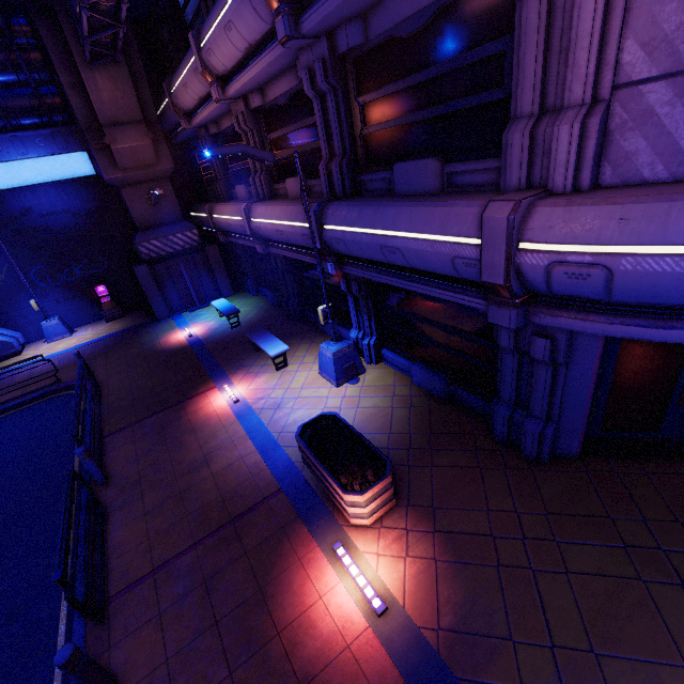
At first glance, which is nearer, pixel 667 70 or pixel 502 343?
pixel 667 70

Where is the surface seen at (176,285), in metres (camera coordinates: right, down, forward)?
(-8.27, -2.81, 17.12)

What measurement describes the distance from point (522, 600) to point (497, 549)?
0.67m

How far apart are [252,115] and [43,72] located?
411 inches

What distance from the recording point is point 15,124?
1464 cm

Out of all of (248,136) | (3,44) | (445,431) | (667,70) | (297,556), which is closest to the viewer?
(667,70)

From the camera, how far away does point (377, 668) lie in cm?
424

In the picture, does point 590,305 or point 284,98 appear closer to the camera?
point 590,305

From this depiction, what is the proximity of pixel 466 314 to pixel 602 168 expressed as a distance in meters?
3.43

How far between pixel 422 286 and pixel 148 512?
710 cm

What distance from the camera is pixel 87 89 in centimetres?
1277

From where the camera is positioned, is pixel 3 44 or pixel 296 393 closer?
pixel 296 393

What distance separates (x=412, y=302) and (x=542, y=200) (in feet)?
14.5

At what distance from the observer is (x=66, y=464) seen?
902 centimetres

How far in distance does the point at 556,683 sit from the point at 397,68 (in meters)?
9.18

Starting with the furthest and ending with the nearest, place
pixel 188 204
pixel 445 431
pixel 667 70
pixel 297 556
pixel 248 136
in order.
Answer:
pixel 188 204 → pixel 248 136 → pixel 445 431 → pixel 297 556 → pixel 667 70

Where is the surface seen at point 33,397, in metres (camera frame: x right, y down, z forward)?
(-11.16, 1.99, 12.38)

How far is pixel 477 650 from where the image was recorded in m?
4.23

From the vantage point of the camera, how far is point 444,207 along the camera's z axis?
517 cm

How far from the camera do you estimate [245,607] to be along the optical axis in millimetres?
5102

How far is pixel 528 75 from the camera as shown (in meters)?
4.16

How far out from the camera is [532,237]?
13.5ft

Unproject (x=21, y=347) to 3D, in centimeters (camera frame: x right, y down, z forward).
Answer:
(-1575, 29, 1683)
